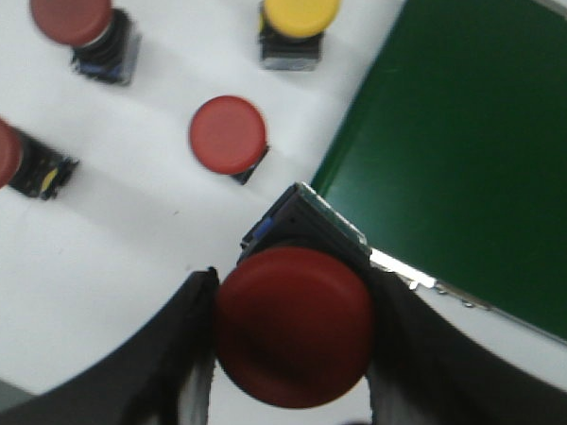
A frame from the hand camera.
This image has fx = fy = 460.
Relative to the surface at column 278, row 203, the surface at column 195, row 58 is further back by 0.159 meters.
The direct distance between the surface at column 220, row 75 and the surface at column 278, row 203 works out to 0.186 meters.
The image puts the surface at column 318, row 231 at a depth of 0.126 meters.
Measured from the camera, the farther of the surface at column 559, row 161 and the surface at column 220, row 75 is the surface at column 220, row 75.
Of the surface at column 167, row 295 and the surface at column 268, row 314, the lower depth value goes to the surface at column 268, row 314.
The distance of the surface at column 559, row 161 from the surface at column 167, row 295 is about 0.238 meters.
